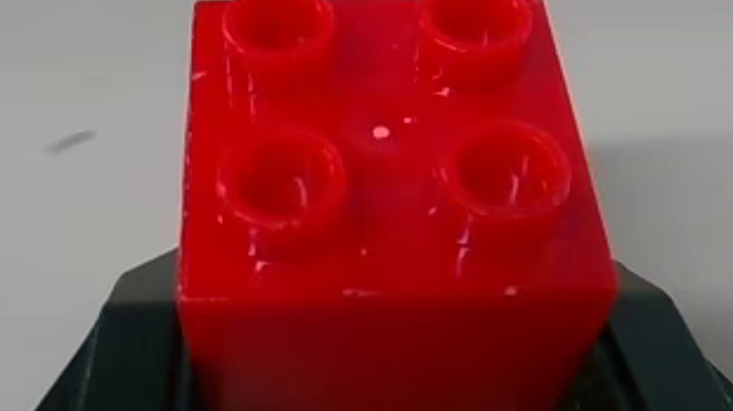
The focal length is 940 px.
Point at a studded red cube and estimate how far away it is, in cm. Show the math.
Position in the image: (398, 279)
Opposite edges: (183, 238), (601, 222)
Apparent size = sqrt((601 - 183)**2 + (238 - 222)**2) = 418 px
Actual size ~ 3.1 cm
Distance = focal length * actual size / apparent size = 940 * 3.1 / 418 = 7.0 cm
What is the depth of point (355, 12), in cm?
8.2
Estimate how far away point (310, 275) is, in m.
0.07
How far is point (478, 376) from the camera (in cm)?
7.4
